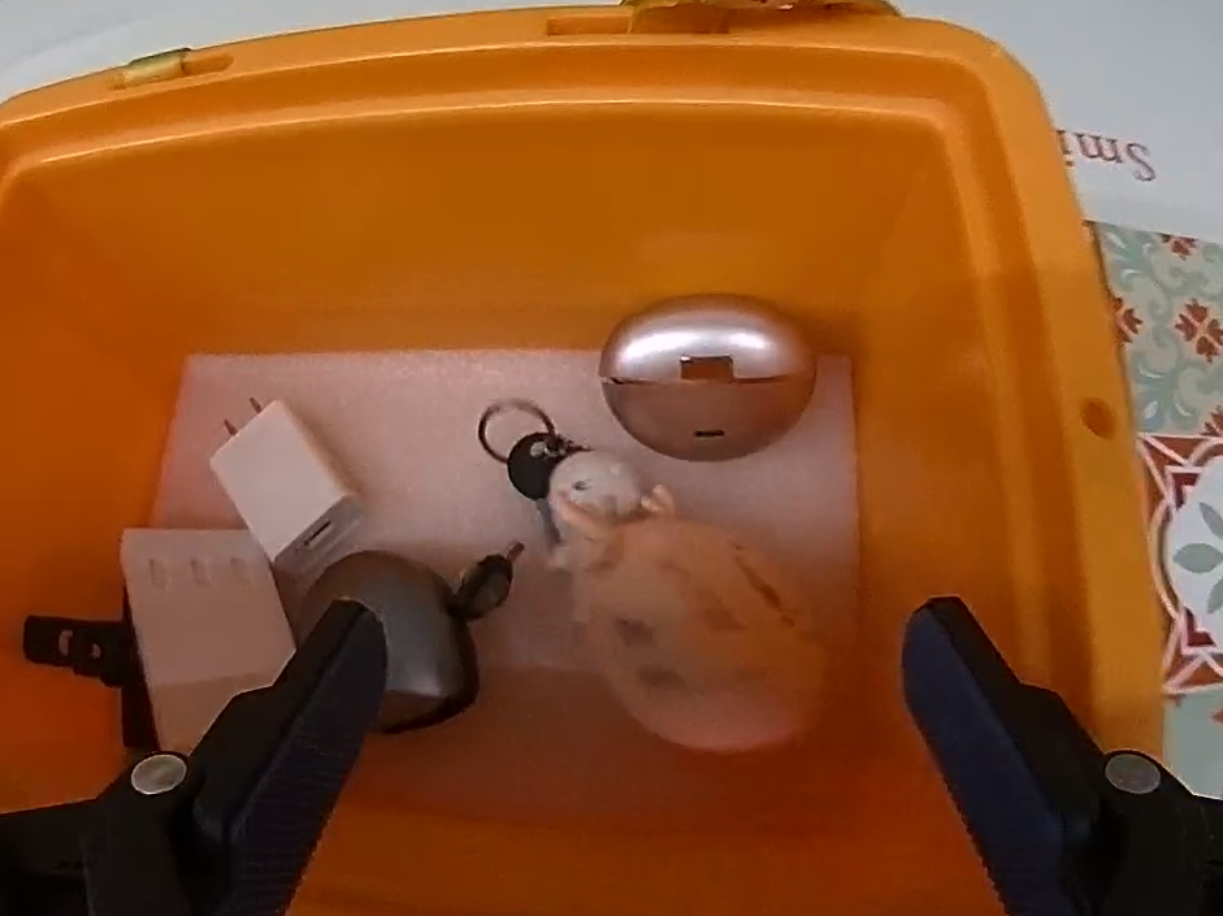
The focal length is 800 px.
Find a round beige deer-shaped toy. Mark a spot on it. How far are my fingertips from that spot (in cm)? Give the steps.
Where the fingertips would meet: at (651, 620), depth ≈ 12.9 cm
Round beige deer-shaped toy: at (693, 626), depth ≈ 20.5 cm
Ahead = object depth - fingertip depth = 20.5 - 12.9 = 7.6 cm
Right of the fingertips ≈ 1.2 cm
Down from the fingertips ≈ 2.3 cm
Straight-line distance = √(ahead² + right² + down²) = √(7.6² + 1.2² + 2.3²) = 8.0 cm
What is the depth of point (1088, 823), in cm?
6.4
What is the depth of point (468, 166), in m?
0.19
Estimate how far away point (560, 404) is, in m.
0.27
